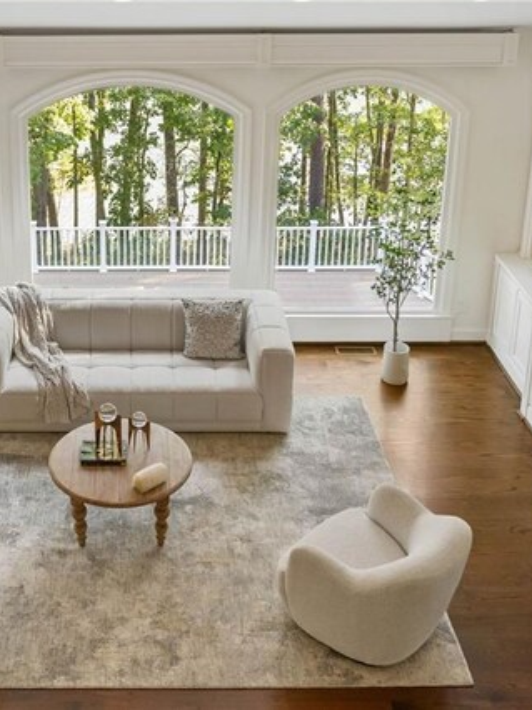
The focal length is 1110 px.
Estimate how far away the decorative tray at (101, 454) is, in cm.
586.7
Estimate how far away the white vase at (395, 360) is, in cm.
796.1
